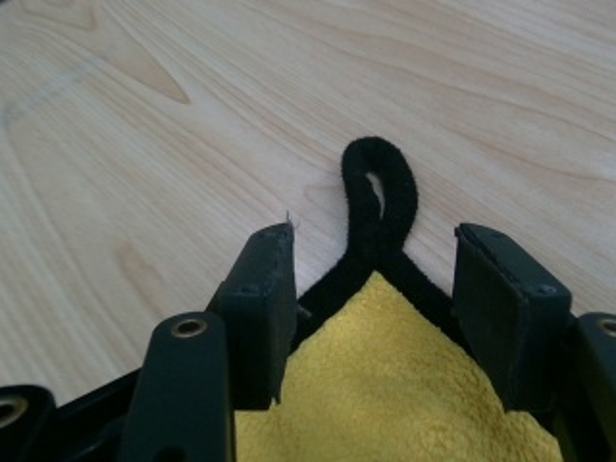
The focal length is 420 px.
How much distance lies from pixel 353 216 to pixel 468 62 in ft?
0.27

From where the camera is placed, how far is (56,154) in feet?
0.54

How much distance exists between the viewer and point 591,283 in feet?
0.37

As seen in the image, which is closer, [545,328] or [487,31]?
[545,328]

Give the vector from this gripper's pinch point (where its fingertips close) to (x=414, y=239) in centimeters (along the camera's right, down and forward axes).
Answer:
(1.5, -0.4, 1.5)

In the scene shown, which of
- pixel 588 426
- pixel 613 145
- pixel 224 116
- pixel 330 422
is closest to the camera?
pixel 588 426

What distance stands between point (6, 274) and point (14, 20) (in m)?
0.14

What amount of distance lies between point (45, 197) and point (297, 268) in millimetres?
95

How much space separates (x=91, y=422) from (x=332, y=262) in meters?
0.08

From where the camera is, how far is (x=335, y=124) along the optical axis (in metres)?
0.15

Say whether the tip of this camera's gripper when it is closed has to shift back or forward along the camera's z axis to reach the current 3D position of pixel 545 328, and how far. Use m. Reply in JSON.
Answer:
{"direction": "back", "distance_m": 0.046}

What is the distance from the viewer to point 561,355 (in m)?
0.07

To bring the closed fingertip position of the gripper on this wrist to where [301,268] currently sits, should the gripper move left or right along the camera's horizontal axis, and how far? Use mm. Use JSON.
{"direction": "left", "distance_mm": 20}

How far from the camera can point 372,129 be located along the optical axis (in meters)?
0.15

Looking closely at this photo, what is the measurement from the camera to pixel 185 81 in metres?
0.17

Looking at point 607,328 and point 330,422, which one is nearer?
point 607,328

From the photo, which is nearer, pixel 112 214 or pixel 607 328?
pixel 607 328

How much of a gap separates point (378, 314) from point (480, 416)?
3.6cm

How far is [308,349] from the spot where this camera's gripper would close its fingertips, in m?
0.03

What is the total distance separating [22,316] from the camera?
13.3 cm

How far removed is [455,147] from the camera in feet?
0.46

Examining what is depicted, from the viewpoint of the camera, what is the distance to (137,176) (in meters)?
0.15

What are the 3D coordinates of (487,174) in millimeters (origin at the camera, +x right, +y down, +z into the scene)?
(59, -19, 133)

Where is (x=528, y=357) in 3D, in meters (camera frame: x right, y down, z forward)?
(0.037, 0.021, 0.067)

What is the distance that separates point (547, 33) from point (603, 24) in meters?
0.02

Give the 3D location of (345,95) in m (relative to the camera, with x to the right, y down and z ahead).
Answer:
(0.014, -0.051, 0.158)

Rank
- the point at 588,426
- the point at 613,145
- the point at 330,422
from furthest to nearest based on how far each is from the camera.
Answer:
the point at 613,145 > the point at 330,422 > the point at 588,426
